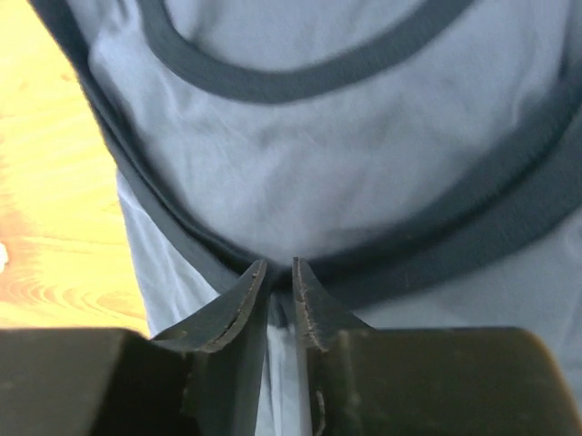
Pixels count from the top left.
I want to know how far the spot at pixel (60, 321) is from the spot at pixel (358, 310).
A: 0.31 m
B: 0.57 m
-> A
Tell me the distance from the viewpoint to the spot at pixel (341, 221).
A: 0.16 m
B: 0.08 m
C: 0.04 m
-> A
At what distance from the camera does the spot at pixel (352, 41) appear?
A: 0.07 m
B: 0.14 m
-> B
